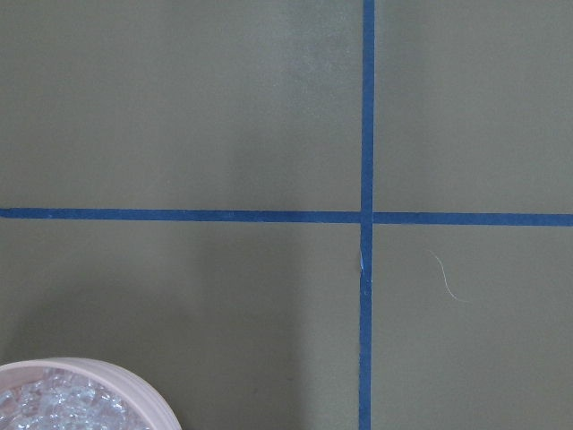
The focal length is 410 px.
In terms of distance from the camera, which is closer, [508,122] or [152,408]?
[152,408]

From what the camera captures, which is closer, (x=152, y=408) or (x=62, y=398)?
(x=152, y=408)

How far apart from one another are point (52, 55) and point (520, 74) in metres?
0.43

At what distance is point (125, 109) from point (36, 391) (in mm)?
248

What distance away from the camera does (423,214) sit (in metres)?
0.35

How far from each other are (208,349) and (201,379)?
0.03 metres

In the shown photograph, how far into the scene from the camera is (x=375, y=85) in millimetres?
365

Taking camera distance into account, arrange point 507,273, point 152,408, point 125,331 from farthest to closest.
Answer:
1. point 125,331
2. point 507,273
3. point 152,408

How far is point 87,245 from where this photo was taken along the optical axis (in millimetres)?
381

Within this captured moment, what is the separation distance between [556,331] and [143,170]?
0.38 metres

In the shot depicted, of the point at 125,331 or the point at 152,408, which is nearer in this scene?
the point at 152,408

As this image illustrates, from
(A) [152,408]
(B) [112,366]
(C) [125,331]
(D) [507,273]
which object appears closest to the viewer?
(A) [152,408]

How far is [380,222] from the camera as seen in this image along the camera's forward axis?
358mm

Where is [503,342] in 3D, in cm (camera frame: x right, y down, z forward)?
(17.9, 10.7, 34.2)

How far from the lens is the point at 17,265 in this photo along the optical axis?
15.20 inches

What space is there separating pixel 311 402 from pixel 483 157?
0.838 feet

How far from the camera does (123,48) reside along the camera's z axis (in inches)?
15.33

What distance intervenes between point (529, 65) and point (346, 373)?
0.31 metres

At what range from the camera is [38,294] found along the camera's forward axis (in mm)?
382

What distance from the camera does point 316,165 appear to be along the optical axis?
366mm

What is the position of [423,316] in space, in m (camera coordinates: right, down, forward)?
(0.115, 0.087, 0.349)

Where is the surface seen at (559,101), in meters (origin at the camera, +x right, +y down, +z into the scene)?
(0.230, -0.095, 0.349)

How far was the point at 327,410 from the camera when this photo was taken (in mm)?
352
